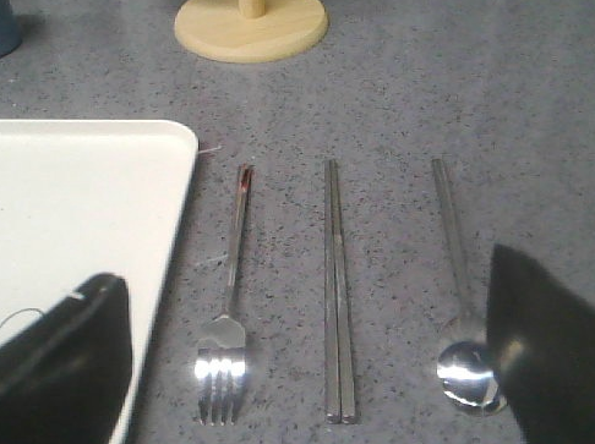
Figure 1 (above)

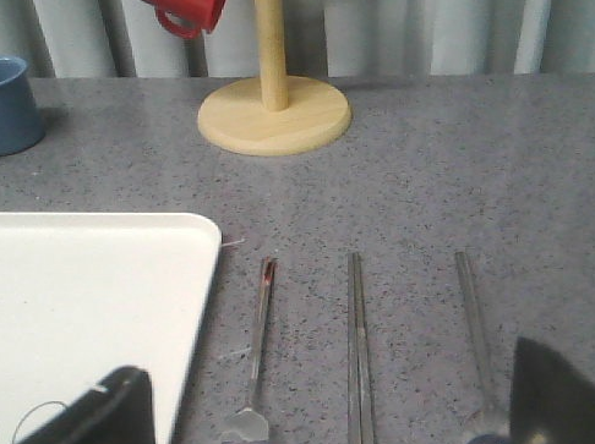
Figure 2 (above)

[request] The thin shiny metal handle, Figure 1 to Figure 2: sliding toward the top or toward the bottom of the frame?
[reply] toward the bottom
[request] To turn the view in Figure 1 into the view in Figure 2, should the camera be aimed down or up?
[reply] up
